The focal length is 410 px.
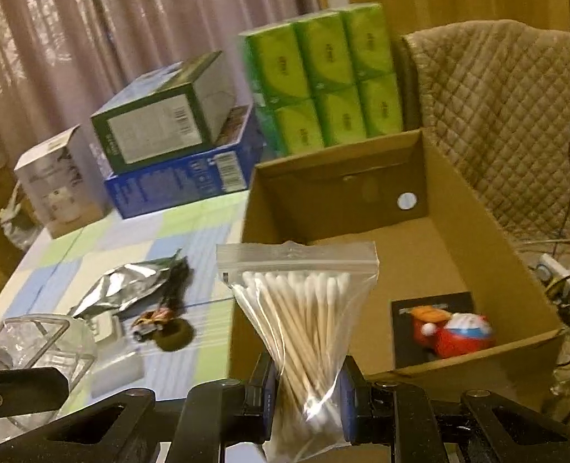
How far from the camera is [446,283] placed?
44.0 centimetres

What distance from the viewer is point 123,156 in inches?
27.83

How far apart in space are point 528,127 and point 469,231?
55.7 cm

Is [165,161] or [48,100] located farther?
[48,100]

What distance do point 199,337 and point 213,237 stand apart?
205mm

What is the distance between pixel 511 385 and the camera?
0.23 metres

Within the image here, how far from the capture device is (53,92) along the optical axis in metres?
1.60

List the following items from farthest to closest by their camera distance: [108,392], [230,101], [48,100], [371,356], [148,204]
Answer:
[48,100], [230,101], [148,204], [108,392], [371,356]

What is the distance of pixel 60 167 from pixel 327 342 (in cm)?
76.6

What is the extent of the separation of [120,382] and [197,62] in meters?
0.61

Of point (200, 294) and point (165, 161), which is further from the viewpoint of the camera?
point (165, 161)

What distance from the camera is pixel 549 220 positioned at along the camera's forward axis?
0.85m

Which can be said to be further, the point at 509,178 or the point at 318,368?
the point at 509,178

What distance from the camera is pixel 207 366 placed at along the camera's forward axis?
17.13 inches

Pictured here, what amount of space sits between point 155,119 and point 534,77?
0.74m

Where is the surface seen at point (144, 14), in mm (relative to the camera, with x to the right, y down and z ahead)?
(-565, -877, 1449)

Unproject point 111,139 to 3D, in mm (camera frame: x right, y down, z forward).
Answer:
(-307, -167, 687)

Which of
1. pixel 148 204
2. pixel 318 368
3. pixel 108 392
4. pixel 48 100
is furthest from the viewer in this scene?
pixel 48 100

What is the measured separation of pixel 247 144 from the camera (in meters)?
0.74

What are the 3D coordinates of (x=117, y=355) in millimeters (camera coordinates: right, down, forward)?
(-206, 147, 464)

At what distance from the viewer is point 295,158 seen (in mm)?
497

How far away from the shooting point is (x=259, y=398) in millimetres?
95

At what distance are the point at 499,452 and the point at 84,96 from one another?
193.4 cm
